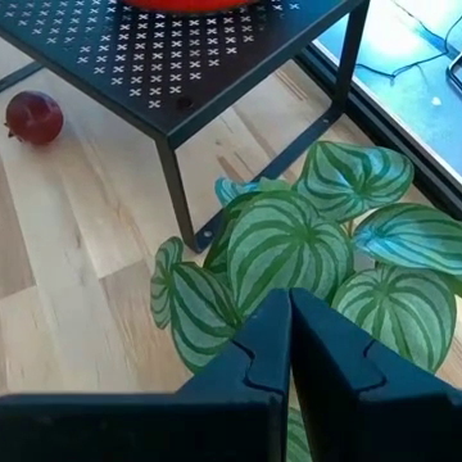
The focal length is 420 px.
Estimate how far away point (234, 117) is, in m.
0.423
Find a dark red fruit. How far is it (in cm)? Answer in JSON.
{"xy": [34, 123], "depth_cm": 37.9}
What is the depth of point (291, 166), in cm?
38.7
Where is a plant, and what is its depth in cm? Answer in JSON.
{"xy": [288, 243], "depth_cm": 18.5}
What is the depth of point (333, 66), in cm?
44.1
